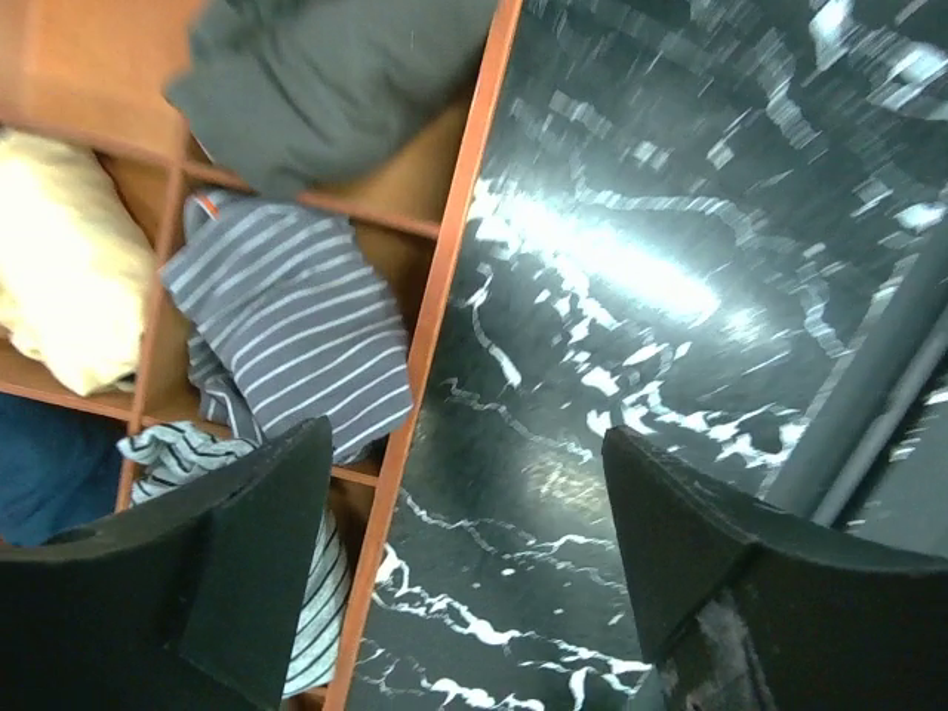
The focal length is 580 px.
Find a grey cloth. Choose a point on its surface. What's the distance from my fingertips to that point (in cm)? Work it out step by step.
Where the fingertips would meet: at (468, 436), depth ≈ 14.9 cm
Grey cloth: at (301, 92), depth ≈ 16.3 cm
Forward = object depth - fingertip depth = 16.3 - 14.9 = 1.4 cm
Right of the fingertips ≈ -4.8 cm
Down from the fingertips ≈ -9.6 cm
Distance = √(forward² + right² + down²) = √(1.4² + (-4.8)² + (-9.6)²) = 10.8 cm
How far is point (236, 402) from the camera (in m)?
0.189
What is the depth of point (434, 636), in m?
0.258
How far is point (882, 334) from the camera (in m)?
0.238
